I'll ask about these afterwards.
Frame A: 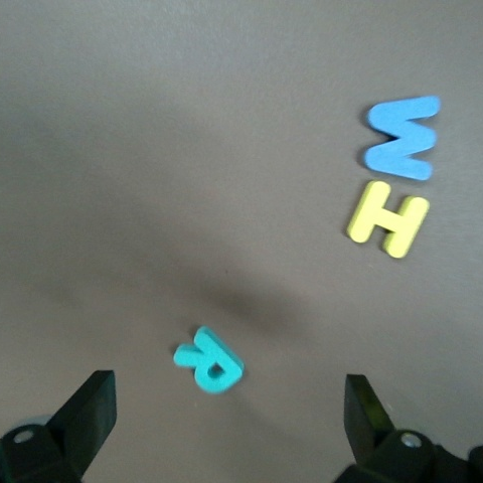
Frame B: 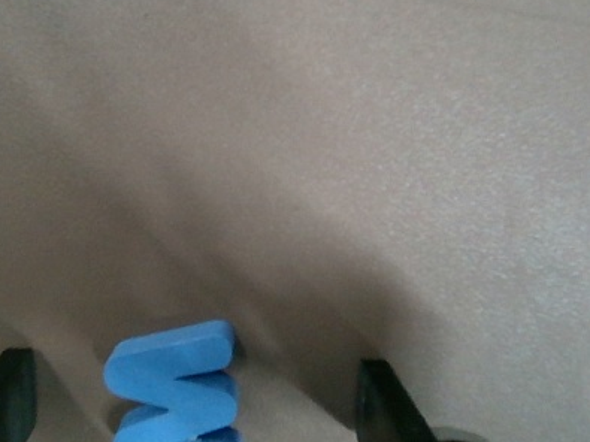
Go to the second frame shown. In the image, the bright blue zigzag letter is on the left.
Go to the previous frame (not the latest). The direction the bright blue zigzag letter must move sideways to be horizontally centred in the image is left.
